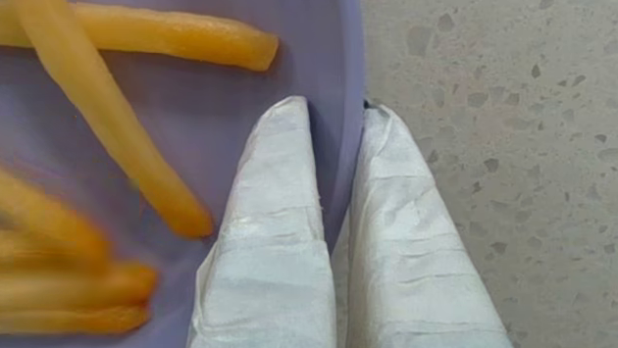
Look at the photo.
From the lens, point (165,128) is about 14.7 centimeters away.
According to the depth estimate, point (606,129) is 13.9 centimeters from the camera.
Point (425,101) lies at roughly 13.4 centimeters from the camera.
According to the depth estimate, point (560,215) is 14.9 centimeters from the camera.
